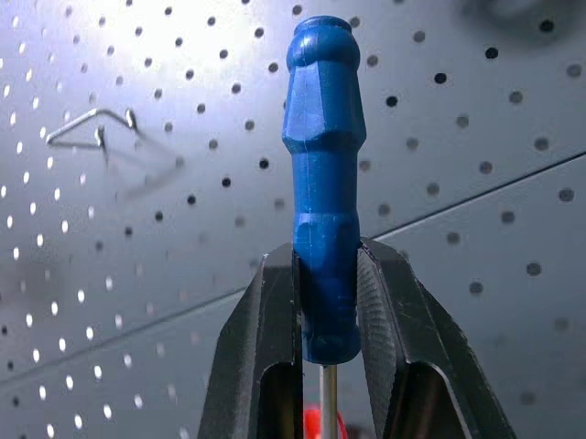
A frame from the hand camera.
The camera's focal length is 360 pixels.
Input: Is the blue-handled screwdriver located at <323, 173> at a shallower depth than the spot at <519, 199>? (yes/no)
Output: yes
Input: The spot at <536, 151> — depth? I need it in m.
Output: 0.167 metres
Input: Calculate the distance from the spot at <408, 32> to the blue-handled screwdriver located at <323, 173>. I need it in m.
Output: 0.146 metres
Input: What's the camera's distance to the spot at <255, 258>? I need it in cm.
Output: 21.1 centimetres
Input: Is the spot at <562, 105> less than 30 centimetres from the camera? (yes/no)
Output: yes
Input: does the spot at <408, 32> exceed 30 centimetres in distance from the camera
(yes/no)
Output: no
